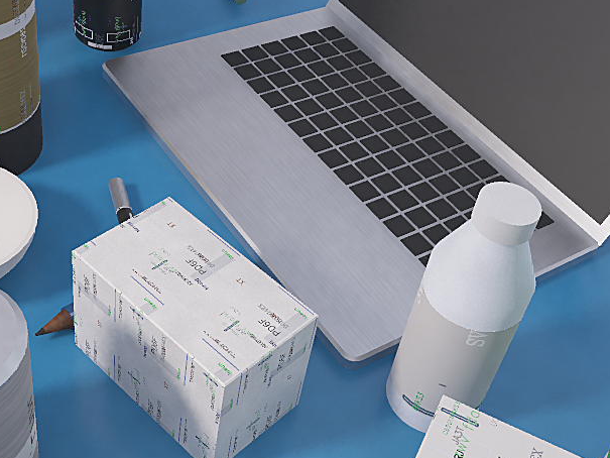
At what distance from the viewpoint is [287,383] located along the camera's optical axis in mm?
498

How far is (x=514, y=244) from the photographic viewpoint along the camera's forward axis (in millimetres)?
443

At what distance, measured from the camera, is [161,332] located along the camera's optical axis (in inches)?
17.93

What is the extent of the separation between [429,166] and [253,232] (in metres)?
0.150

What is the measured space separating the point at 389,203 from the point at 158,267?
0.212 metres

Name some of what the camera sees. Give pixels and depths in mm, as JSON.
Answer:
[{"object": "bottle", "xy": [467, 307], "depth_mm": 458}, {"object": "laptop", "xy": [421, 127], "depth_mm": 712}, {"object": "battery", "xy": [120, 200], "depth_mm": 611}]

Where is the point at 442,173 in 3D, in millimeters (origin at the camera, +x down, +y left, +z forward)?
(-40, -98, 678)

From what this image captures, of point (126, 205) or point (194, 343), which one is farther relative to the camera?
point (126, 205)

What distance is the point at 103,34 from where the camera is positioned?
73.0cm

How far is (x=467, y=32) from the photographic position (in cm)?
72.9

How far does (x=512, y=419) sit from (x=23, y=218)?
31.4 cm

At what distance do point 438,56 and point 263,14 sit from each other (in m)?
0.167

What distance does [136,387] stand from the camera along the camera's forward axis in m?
0.505

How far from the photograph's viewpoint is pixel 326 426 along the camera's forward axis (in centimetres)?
52.2

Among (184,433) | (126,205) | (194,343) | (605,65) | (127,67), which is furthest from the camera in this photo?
(127,67)

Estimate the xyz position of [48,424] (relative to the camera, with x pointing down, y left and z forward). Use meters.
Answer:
(0.103, 0.135, 0.497)

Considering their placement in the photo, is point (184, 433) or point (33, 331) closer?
point (184, 433)

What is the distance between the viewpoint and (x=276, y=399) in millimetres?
499
